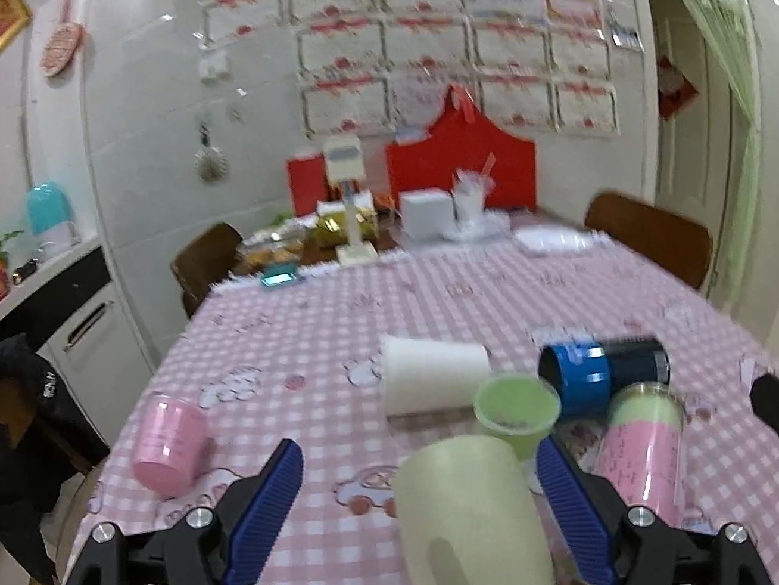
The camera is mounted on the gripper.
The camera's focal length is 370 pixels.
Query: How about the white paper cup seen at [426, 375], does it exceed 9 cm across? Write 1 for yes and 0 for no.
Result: 0
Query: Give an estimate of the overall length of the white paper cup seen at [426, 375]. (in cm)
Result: 8.6 cm.
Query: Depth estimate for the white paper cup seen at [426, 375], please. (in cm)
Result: 28.5 cm.
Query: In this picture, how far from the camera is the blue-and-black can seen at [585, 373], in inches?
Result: 10.2 in.
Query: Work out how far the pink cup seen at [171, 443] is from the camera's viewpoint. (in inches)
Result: 9.4 in.
